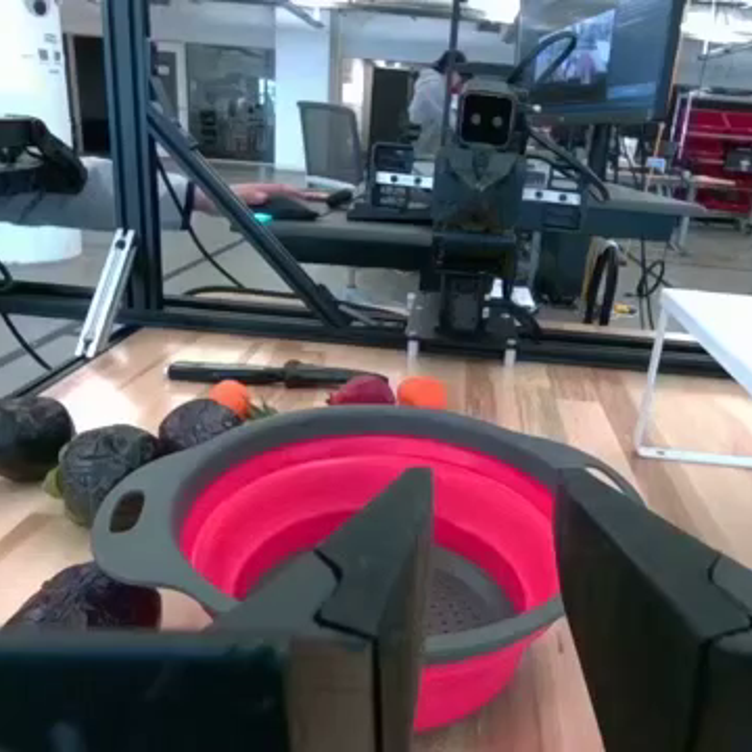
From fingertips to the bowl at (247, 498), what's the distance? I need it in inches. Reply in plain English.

The gap between the jaw tips and the bowl at (247, 498) is about 10.2 inches.

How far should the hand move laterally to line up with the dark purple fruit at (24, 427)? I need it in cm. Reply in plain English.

To line the gripper up with the dark purple fruit at (24, 427), it needs to move 26.6 centimeters to the left.

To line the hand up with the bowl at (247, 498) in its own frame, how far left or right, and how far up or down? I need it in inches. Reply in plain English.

To line the gripper up with the bowl at (247, 498) in its own frame, it should move 4.1 inches to the left and 4.7 inches down.

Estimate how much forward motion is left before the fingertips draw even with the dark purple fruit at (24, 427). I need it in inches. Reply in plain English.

The fingertips would come level with the dark purple fruit at (24, 427) after a forward move of 11.3 inches.

